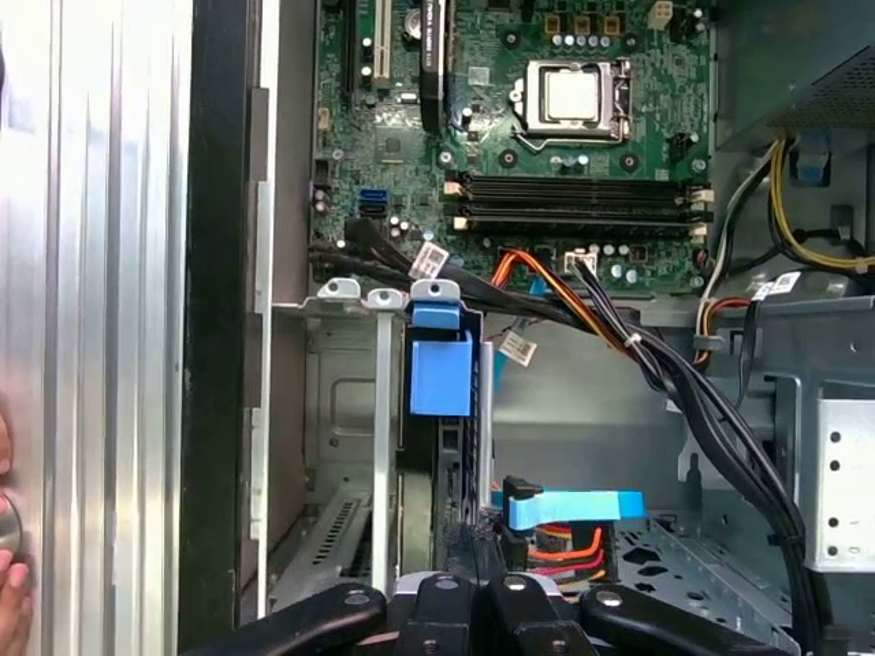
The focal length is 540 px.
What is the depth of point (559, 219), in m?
0.328
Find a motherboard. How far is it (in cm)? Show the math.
Location: (487, 129)
Edge pixels: (315, 146), (707, 146)
Span in the image = 707 - 315 = 392 px
Actual span: about 24.4 cm
Distance from the camera = focal length * actual span / span in the image = 540 * 24.4 / 392 = 33.6 cm
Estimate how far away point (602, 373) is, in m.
0.351
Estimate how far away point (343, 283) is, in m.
0.191
